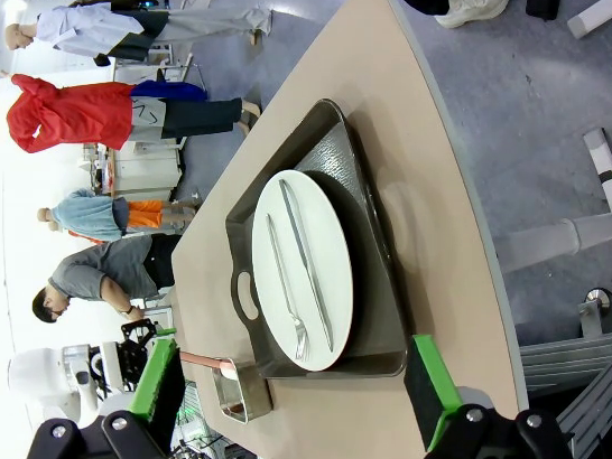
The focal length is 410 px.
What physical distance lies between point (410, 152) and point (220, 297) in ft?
2.107

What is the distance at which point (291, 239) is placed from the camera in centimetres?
53.3

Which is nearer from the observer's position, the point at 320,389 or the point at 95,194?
the point at 320,389

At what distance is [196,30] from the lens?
6.564ft

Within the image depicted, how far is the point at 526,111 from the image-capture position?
1.048 m

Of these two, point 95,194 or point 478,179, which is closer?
point 478,179

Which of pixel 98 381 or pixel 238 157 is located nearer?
pixel 98 381

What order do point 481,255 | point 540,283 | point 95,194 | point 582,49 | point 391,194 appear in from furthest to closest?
point 95,194 → point 540,283 → point 582,49 → point 391,194 → point 481,255

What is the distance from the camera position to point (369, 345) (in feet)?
1.390

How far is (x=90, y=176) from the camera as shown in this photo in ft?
13.031

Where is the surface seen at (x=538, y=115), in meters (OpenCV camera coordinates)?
(0.675, -0.335, 1.015)

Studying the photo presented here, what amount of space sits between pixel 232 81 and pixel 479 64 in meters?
2.102

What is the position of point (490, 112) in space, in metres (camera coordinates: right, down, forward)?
(0.584, -0.374, 1.161)

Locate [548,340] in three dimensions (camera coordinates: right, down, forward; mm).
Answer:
(733, 331, 1040)

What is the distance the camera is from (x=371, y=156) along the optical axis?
1.326ft

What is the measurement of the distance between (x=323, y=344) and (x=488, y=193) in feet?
3.105

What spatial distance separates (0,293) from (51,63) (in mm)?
2666

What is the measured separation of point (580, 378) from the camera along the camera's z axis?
717 mm

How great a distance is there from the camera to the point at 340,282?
437 millimetres

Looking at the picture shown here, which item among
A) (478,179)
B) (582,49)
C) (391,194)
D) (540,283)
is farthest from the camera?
(478,179)

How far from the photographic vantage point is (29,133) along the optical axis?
5.854ft

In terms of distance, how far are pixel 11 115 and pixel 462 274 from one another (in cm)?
228.8

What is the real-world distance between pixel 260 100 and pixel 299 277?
2.152 meters
